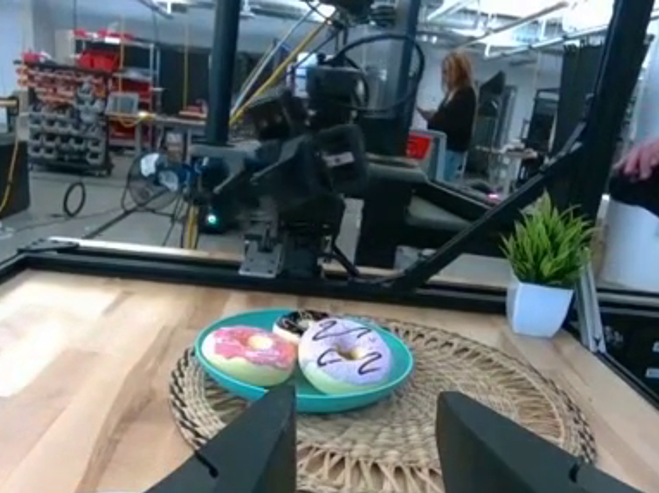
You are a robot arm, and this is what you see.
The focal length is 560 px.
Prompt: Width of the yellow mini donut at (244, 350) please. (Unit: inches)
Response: 3 in

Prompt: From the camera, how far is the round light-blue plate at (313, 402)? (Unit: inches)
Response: 15 in

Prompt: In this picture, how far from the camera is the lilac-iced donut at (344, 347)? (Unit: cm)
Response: 45 cm

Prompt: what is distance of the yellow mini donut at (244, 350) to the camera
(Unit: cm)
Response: 45 cm

